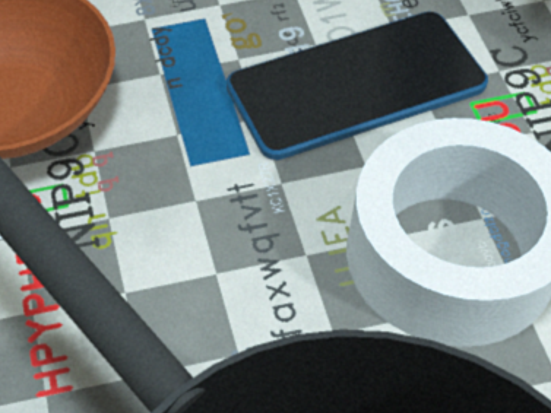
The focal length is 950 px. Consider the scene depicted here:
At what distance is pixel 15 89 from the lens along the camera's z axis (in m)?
0.583

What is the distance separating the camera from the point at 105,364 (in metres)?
0.480

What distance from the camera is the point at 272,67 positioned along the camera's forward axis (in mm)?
594

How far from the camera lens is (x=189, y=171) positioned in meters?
0.556

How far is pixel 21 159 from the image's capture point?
0.556 m

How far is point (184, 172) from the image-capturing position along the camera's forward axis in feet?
1.820

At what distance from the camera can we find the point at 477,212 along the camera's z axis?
1.792 feet

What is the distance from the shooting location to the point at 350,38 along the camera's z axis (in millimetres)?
611

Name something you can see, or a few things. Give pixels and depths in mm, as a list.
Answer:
- phone (354,85): 588 mm
- bowl (5,60): 597 mm
